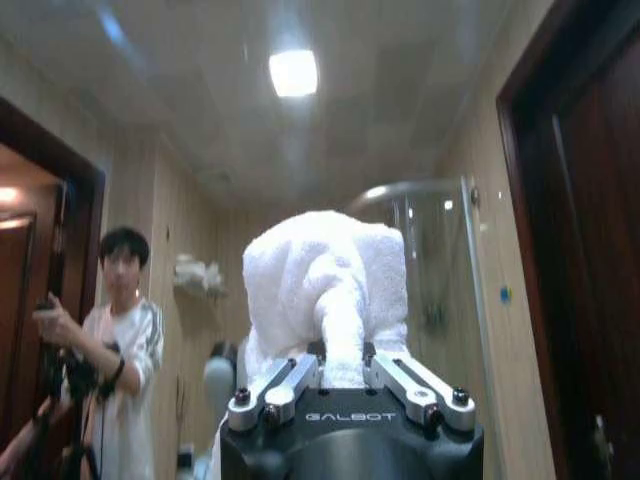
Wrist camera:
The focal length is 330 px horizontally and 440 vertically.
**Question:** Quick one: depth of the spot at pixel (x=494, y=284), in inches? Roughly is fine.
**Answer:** 70 inches

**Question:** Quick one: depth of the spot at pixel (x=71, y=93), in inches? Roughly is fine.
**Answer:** 67 inches

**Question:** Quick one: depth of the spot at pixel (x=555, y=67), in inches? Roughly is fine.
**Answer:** 52 inches

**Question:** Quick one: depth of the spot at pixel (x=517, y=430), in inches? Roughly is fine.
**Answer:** 62 inches

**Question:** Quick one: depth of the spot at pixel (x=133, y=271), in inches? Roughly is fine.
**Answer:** 58 inches

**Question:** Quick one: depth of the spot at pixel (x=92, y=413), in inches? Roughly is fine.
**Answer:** 53 inches

